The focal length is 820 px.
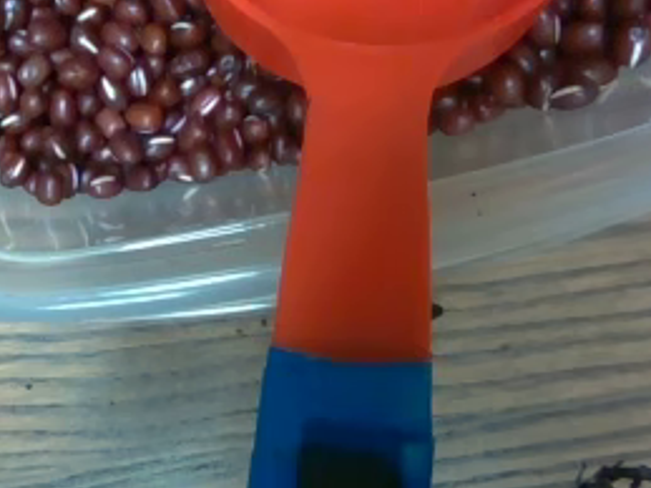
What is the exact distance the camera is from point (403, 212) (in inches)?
4.35

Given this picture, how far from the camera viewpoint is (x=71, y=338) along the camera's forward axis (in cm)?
19.0

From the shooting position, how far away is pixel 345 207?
11.0 centimetres

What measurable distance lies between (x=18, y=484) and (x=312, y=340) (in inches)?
4.93

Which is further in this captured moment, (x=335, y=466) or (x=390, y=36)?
(x=390, y=36)

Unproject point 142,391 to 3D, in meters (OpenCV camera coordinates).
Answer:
(-0.044, 0.035, 0.193)

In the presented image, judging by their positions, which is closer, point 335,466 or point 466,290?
point 335,466

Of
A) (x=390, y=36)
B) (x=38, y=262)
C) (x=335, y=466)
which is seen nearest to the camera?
(x=335, y=466)

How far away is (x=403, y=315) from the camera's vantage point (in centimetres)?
10.8

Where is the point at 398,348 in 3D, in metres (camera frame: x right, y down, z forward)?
(0.009, 0.013, 0.108)

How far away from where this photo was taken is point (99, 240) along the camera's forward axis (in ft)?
0.611

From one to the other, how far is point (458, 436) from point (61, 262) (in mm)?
100

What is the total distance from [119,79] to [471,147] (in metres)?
0.079

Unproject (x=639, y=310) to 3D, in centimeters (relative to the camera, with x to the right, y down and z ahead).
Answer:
(6.7, 1.4, 19.5)

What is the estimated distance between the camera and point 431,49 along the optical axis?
0.115 metres

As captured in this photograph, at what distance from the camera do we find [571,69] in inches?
5.75

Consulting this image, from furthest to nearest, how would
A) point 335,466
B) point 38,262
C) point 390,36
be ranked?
point 38,262 → point 390,36 → point 335,466

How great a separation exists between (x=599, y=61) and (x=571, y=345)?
0.073 metres

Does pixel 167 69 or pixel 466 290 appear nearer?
pixel 167 69

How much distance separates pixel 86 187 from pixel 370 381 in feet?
0.246

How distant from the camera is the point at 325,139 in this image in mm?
112

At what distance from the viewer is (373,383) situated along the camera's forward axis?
4.19 inches
